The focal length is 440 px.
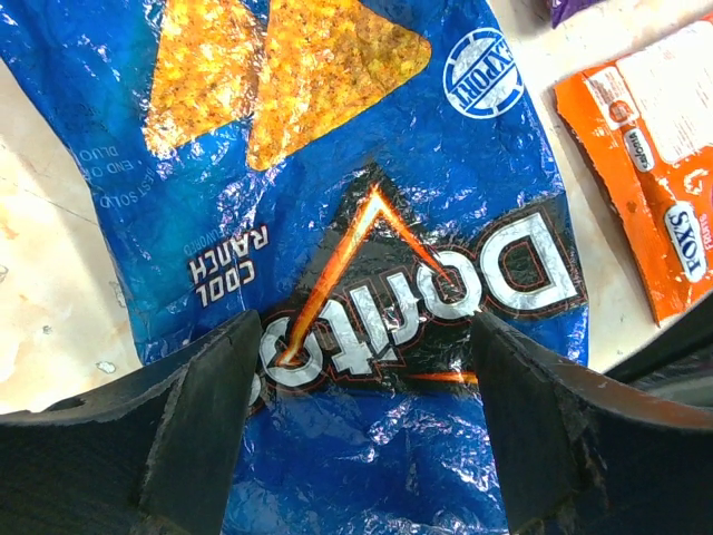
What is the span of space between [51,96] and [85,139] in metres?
0.02

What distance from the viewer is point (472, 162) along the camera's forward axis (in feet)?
0.51

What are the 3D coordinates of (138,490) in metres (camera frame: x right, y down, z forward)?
(-0.038, 0.038, 0.073)

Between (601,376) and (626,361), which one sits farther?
(626,361)

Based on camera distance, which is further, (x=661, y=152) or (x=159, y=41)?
(x=661, y=152)

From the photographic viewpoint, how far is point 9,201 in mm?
144

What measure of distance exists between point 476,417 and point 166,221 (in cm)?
12.6

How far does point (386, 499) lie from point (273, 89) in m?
0.15

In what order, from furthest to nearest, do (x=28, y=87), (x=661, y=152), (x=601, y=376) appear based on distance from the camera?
1. (x=661, y=152)
2. (x=28, y=87)
3. (x=601, y=376)

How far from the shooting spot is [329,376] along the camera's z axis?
5.86 inches

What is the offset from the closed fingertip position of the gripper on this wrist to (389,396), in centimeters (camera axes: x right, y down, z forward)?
(0.8, 2.5, 0.2)

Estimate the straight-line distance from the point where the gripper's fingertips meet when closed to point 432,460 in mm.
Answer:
54

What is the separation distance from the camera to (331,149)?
5.98 inches

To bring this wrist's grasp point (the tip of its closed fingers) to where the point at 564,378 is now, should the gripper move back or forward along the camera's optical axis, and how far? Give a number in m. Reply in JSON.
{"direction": "back", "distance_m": 0.061}

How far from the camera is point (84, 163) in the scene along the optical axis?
0.14 meters

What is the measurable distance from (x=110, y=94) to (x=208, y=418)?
112 millimetres

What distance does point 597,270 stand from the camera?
0.721ft

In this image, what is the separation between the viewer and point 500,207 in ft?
0.50

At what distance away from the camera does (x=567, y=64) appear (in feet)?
0.72

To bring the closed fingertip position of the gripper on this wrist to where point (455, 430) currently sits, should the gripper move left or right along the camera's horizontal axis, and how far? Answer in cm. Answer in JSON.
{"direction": "right", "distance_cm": 3.2}

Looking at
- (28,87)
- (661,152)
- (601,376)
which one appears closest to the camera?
(601,376)

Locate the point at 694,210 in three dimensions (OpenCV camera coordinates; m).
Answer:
(0.169, -0.030, 0.219)

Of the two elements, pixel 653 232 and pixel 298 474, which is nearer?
pixel 298 474

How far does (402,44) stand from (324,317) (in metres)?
0.10

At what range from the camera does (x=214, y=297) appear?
0.15m

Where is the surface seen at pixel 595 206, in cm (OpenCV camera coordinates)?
(11.9, -3.1, 22.1)

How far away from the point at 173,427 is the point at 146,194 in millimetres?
89
